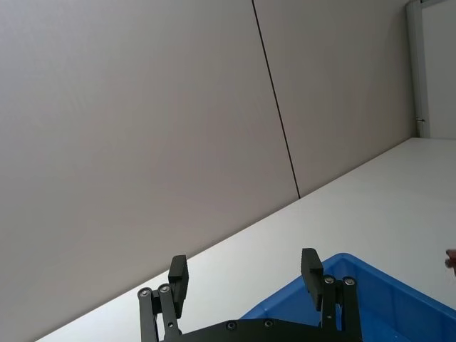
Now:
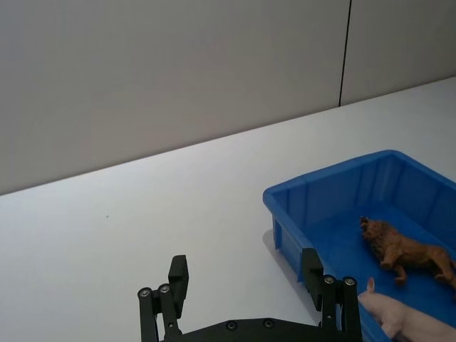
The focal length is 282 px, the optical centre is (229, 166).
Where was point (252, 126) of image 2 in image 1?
[221, 239]
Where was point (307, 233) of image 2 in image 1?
out of view
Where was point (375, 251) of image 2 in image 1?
out of view
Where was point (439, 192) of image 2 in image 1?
[392, 293]
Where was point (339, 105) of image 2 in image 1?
[298, 197]
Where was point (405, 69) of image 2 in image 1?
[347, 152]
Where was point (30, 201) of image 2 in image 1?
out of view
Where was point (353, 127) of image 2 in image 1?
[314, 219]
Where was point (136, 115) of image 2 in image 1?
[102, 260]
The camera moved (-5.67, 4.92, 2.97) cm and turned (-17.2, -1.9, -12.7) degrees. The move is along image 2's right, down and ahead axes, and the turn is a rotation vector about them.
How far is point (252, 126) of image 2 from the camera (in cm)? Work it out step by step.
Match in image 1: (221, 239)
Lens distortion: small
Corrected for the turn = (221, 239) rotated by (17.2, 1.9, 12.7) degrees = (224, 151)
Parallax in x = 224 − 252 = -28 px
Pixels from centre = 224 − 229 = -5 px
Depth = (focal length × move right − pixels from centre × move ahead) ÷ parallax = (282 × (-5.67) − (-5) × 2.97) ÷ (-28) = (-1598.94 − (-14.85)) ÷ (-28) = -1584.09 ÷ (-28) = 56.6 cm
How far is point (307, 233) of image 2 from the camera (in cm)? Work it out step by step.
Match in image 1: out of view, so can't triangulate
Depth ≈ 31.7 cm
